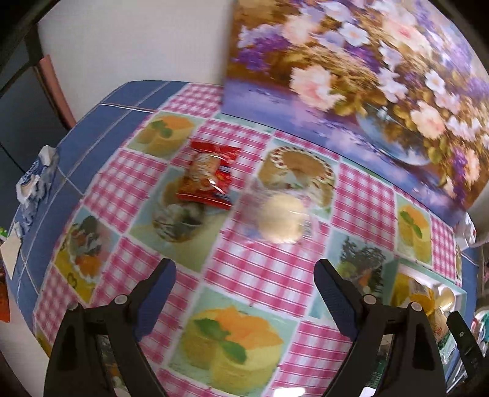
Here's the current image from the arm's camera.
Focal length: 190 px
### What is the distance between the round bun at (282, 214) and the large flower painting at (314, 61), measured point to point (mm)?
236 mm

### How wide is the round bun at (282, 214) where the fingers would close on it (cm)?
4.7 cm

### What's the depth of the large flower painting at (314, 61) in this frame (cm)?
19.9 cm

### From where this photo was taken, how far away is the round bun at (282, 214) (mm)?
191 mm

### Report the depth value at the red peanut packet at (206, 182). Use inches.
8.6 in

